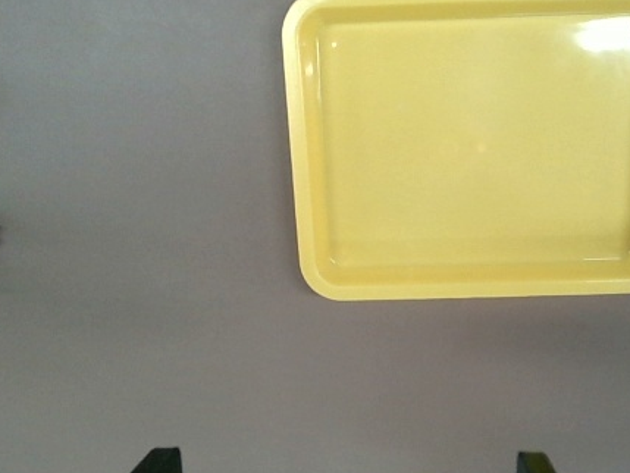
### Which way must you shift to be aligned with the yellow tray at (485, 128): left or right?
1: right
2: left
1

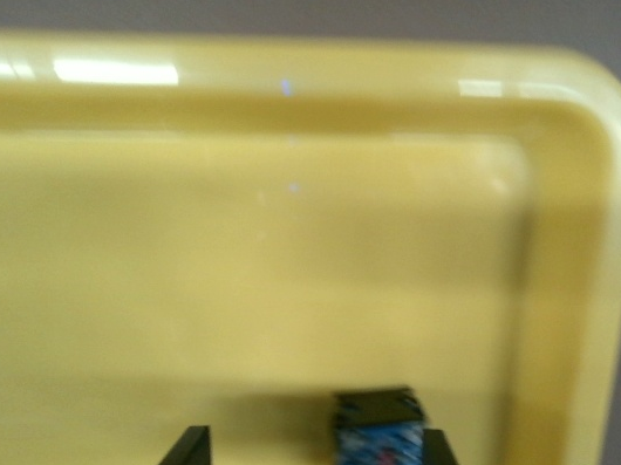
### Which way must you shift to be aligned with the yellow tray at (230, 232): left or right?
1: left
2: right
1

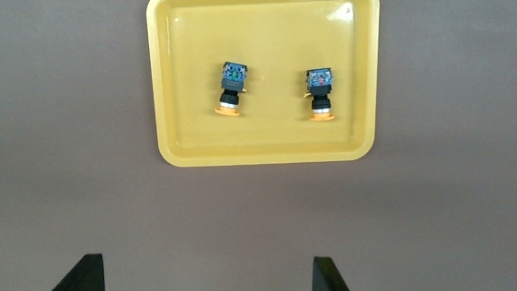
### Which way must you shift to be aligned with the yellow tray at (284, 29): left or right?
1: right
2: left
1

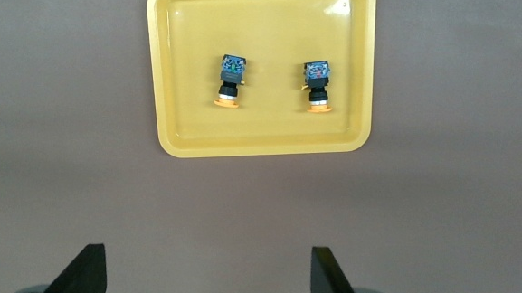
### Which way must you shift to be aligned with the yellow tray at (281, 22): left or right?
1: left
2: right
2

